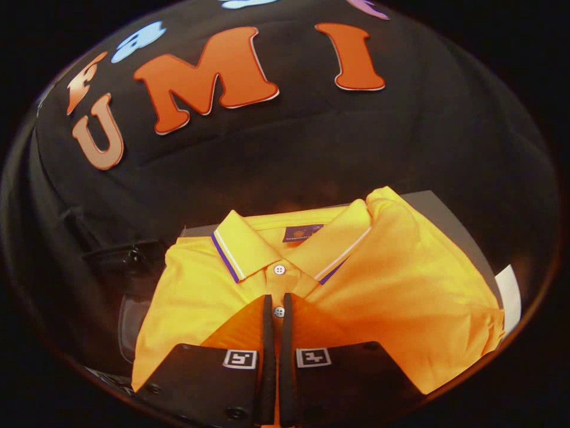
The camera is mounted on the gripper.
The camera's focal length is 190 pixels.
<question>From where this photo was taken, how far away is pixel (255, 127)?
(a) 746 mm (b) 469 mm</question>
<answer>(b) 469 mm</answer>
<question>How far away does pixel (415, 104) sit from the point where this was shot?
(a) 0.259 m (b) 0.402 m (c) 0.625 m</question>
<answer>(b) 0.402 m</answer>
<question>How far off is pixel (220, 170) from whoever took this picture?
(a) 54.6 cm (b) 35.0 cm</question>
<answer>(a) 54.6 cm</answer>
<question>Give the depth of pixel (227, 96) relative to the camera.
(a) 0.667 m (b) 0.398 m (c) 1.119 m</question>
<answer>(b) 0.398 m</answer>
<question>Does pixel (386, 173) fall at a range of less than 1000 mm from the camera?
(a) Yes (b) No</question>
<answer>(a) Yes</answer>
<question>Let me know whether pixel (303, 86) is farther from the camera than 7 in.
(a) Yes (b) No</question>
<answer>(a) Yes</answer>
